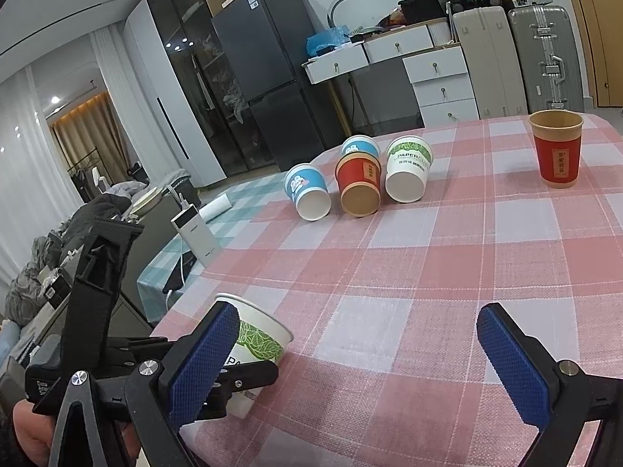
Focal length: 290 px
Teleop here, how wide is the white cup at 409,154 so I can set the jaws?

56 millimeters.

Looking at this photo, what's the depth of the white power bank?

653 millimeters.

